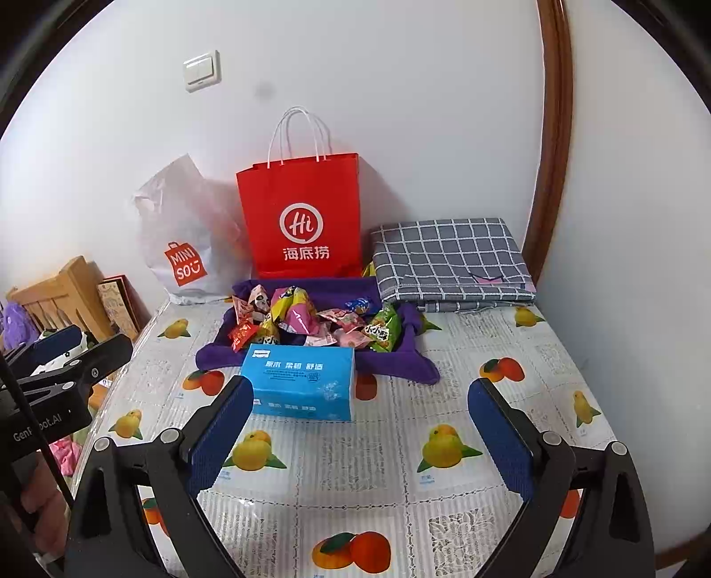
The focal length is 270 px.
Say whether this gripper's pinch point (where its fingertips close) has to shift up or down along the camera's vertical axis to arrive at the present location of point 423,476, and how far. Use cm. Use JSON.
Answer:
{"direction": "down", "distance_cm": 16.8}

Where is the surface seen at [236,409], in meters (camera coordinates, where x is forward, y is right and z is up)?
(0.091, -0.047, -0.041)

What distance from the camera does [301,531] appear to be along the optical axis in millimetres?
216

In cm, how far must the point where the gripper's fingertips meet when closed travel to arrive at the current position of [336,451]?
23.3

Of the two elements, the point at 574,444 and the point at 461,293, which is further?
the point at 461,293

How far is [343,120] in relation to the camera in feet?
1.541

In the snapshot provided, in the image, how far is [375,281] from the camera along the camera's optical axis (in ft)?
1.806

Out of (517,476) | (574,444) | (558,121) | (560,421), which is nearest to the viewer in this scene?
(517,476)

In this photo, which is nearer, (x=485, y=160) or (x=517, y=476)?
(x=517, y=476)

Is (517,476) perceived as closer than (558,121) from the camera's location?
Yes

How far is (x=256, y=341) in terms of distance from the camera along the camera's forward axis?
0.414 m

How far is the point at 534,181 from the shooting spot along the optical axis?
54.4cm

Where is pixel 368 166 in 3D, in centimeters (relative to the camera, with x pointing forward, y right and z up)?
(53.8, 1.6, 29.0)

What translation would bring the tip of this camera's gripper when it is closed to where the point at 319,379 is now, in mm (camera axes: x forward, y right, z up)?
(197, -52, -59)

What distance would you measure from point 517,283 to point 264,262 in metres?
0.538

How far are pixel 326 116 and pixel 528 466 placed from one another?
0.599 metres

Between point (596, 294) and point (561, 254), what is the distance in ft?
0.507

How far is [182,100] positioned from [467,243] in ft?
2.444

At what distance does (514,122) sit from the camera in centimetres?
45.6

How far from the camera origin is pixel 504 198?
581 millimetres

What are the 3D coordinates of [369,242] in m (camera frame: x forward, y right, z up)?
(0.627, 0.019, 0.140)

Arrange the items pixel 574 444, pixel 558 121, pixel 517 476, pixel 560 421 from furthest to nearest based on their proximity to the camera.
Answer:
pixel 558 121
pixel 560 421
pixel 574 444
pixel 517 476

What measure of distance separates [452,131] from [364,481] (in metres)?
0.644

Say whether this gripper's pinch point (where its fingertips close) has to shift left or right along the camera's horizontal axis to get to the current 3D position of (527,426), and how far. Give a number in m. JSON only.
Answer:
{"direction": "right", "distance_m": 0.053}

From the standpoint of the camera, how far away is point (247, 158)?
501 mm

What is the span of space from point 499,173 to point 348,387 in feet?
1.898

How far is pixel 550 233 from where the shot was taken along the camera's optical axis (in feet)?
1.877
